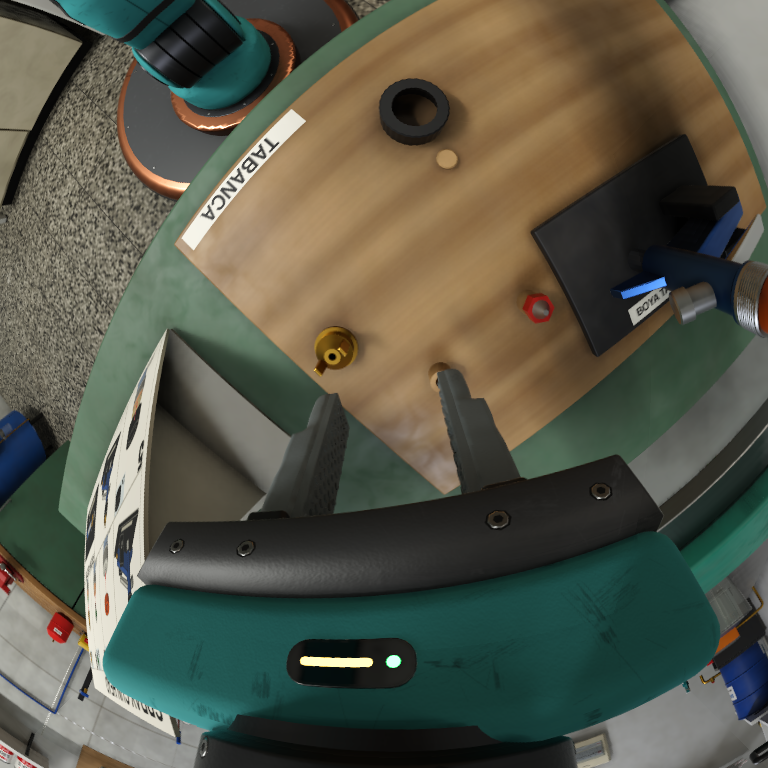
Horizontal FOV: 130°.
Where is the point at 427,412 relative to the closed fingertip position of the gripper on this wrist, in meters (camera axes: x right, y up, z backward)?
(0.033, -0.016, -0.131)

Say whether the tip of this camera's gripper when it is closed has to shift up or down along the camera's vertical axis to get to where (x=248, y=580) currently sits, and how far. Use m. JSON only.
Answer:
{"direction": "down", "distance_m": 0.029}

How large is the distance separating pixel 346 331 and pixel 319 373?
0.130 feet

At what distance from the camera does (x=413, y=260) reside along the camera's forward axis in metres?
0.230

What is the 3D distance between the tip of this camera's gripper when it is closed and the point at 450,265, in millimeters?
129

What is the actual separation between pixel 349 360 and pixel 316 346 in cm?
2.7

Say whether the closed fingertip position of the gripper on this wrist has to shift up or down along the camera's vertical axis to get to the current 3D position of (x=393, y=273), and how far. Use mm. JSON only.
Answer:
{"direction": "up", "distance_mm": 87}

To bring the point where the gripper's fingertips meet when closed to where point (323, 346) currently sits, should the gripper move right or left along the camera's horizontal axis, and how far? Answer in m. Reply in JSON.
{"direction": "left", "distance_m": 0.047}

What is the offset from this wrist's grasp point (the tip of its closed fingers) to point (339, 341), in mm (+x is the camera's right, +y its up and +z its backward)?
(-35, 38, -89)

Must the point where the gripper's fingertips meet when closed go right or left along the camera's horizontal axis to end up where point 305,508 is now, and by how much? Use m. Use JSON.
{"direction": "left", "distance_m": 0.025}

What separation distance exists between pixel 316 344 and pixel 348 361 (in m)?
0.029

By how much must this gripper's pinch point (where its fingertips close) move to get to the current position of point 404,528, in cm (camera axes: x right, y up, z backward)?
(0.1, -1.9, 9.4)

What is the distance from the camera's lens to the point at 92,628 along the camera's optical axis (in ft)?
0.740

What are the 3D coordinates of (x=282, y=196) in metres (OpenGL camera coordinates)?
(-0.072, 0.134, -0.209)

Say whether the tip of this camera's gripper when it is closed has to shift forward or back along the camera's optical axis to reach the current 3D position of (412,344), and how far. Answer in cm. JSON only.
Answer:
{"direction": "forward", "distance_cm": 10.5}

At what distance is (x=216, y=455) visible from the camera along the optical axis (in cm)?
32.1

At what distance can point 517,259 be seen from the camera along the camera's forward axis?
0.226 m

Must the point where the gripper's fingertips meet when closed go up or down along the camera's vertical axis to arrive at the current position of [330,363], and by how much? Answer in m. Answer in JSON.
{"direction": "up", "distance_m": 0.022}

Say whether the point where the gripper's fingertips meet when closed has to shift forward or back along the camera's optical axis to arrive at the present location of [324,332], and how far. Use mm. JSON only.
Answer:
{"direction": "forward", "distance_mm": 99}

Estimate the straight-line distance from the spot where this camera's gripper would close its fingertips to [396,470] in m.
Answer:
0.191
